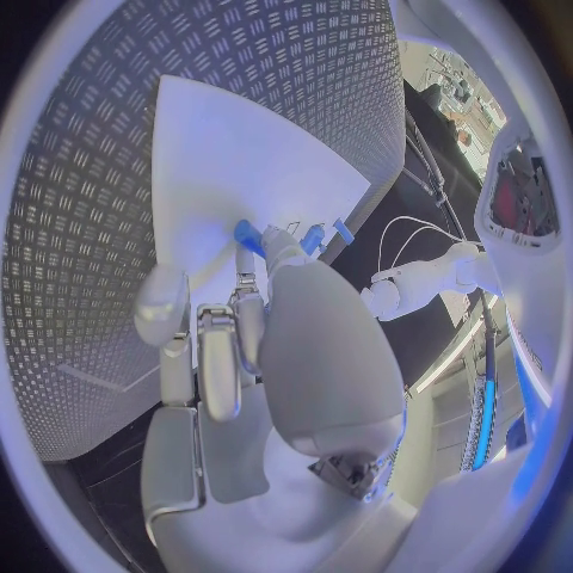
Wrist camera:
Prompt: depth from camera for the surface at (393, 306)
Use millimeters. A rough figure will do.
Response: Estimated at 357 millimetres.

Prompt: Compare the surface at (381, 130) with the surface at (245, 130): which one is closer to the camera?
Response: The surface at (245, 130) is the nearer one.

Prompt: What's the depth of the surface at (201, 201) in this frame, in millimeters? A rough figure will do.
Response: Roughly 84 millimetres from the viewpoint.

Prompt: How far away does the surface at (216, 275) sit from the point where this was shot, in millimeters? A rough figure will do.
Response: Depth: 145 millimetres.

Prompt: How far from the camera would you say the surface at (324, 111) is, in millimeters? A rough figure will do.
Response: It's about 94 millimetres away.

Prompt: What's the as-the-crow-flies distance from the surface at (216, 275) to the surface at (393, 306), in millimeters? A rough figure will do.
Response: About 414 millimetres.

Prompt: At what distance from the camera does the surface at (241, 111) appear, in millimeters? A rough figure will do.
Response: Maybe 62 millimetres.

